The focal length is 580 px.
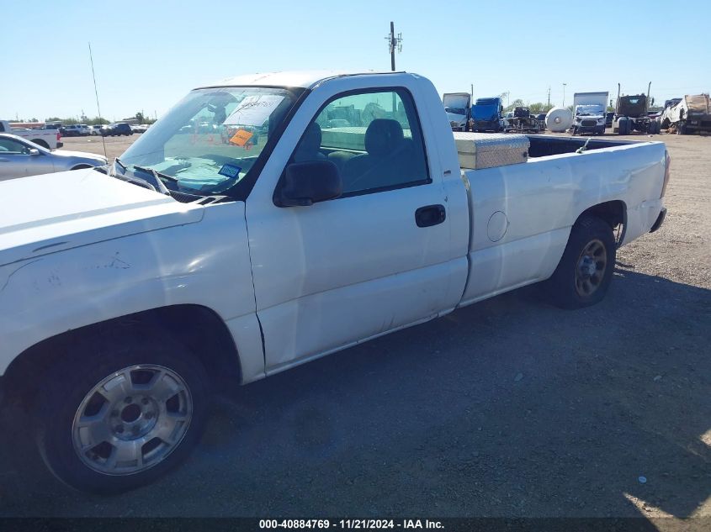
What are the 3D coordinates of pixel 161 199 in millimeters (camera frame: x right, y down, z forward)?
(-974, -333, 2918)

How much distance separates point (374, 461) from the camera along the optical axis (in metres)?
3.08

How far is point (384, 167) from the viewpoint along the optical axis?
11.6 feet

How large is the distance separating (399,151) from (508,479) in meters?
1.98

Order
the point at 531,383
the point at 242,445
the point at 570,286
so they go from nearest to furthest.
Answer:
the point at 242,445, the point at 531,383, the point at 570,286

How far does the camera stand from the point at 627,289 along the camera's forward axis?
5.65m

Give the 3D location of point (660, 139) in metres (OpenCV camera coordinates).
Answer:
(15.18, -6.33, 29.02)

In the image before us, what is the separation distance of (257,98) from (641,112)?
37.4m

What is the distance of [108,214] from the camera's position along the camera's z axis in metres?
2.71

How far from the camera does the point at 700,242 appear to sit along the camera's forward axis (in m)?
7.30

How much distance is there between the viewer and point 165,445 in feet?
9.64

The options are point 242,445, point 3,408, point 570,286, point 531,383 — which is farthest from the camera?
point 570,286

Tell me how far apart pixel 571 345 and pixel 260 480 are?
2.65m

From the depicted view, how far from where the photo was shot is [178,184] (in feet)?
10.5

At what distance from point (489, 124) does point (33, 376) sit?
1267 inches

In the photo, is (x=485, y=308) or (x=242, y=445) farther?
(x=485, y=308)

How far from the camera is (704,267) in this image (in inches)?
247

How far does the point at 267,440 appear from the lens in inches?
129

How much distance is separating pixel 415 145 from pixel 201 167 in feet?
4.32

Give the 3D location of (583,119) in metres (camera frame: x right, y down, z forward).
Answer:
(12.98, -8.33, 33.12)

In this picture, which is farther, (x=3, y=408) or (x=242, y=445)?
(x=242, y=445)

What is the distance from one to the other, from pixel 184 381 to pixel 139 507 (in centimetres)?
61
